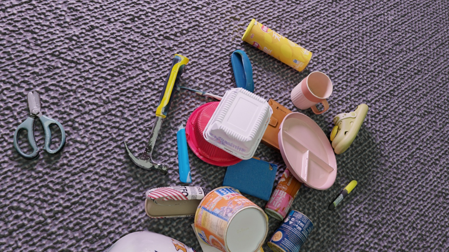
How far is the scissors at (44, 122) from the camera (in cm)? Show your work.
Edges: (34, 90), (34, 158)
Physical size across the view ≈ 16.2 cm
Size in pixels = 158 - 90 = 68 px
Focal length ≈ 320 px
Depth = focal length × physical size / size in pixels = 320 × 16.2 / 68 = 76.2 cm
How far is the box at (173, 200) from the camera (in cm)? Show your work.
Edges: (145, 193), (209, 191)
Physical size across the view ≈ 15.8 cm
Size in pixels = √((209 - 145)² + (193 - 191)²) = 64 px
Depth = focal length × physical size / size in pixels = 320 × 15.8 / 64 = 79.0 cm
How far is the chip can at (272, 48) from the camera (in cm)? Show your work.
Edges: (246, 28), (308, 63)
Physical size across the view ≈ 21.7 cm
Size in pixels = √((308 - 246)² + (63 - 28)²) = 71 px
Depth = focal length × physical size / size in pixels = 320 × 21.7 / 71 = 97.8 cm
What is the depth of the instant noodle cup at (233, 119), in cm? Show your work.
Edges: (253, 93), (224, 150)
Physical size across the view ≈ 16.1 cm
Size in pixels = √((253 - 224)² + (150 - 93)²) = 64 px
Depth = focal length × physical size / size in pixels = 320 × 16.1 / 64 = 80.5 cm
